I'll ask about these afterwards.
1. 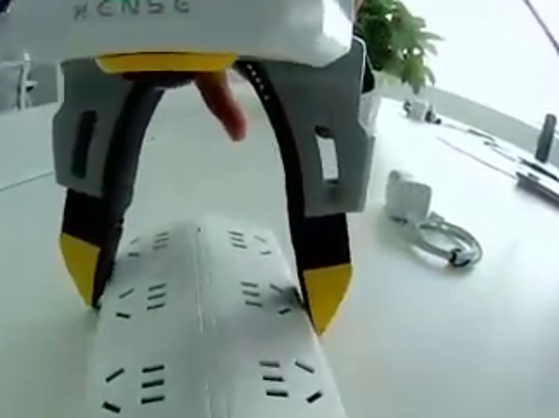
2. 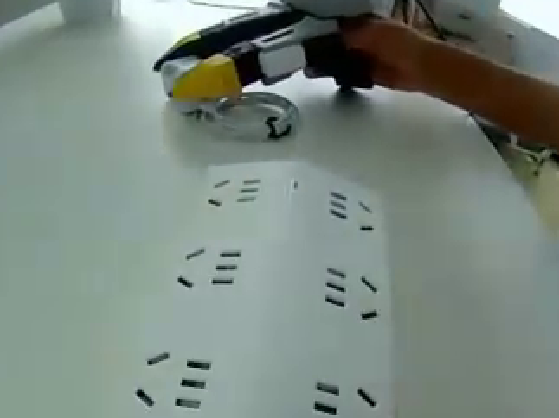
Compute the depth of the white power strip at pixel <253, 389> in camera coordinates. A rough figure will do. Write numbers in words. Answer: ten centimetres
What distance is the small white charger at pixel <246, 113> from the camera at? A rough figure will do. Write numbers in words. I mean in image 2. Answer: twenty-eight centimetres
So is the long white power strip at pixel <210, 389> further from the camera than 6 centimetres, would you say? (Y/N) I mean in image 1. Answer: Y
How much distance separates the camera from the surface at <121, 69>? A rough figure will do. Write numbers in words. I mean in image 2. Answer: thirty-seven centimetres
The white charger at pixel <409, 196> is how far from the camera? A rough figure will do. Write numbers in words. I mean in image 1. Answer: thirty-one centimetres
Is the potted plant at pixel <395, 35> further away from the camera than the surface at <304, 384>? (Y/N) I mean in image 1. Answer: Y
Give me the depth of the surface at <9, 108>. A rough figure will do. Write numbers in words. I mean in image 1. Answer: one hundred sixty-five centimetres
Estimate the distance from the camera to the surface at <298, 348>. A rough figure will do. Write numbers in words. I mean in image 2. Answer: eleven centimetres
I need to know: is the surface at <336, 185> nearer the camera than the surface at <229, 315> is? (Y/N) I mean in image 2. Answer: N
